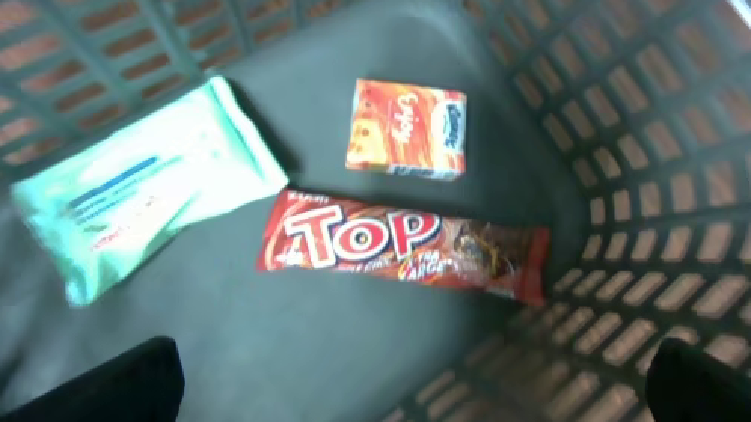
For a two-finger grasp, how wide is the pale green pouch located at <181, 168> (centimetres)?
I'd estimate 6.6 centimetres.

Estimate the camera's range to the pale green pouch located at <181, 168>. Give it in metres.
The pale green pouch located at <181, 168> sits about 0.269 metres away.

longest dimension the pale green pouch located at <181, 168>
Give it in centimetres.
Around 12.4 centimetres, longest side.

